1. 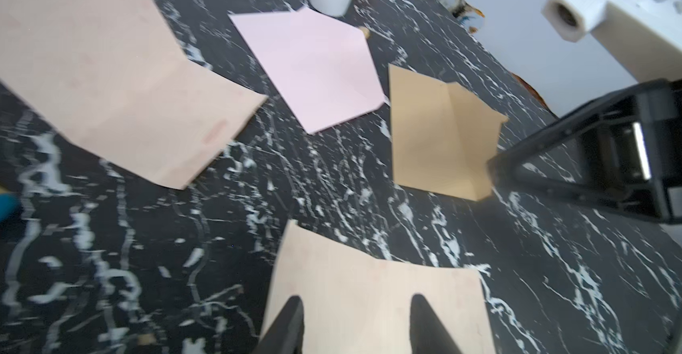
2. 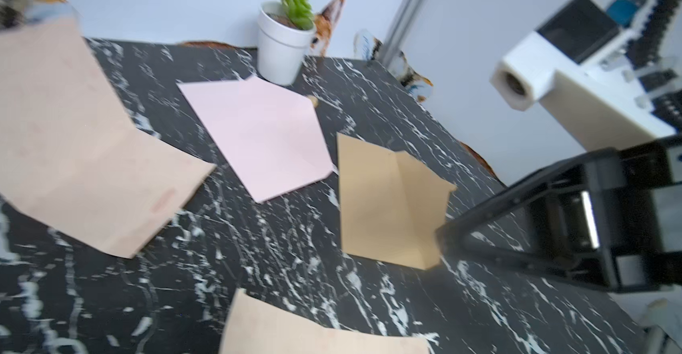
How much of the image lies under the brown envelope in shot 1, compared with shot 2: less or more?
more

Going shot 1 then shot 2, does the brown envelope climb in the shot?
no

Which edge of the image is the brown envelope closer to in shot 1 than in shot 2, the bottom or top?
top

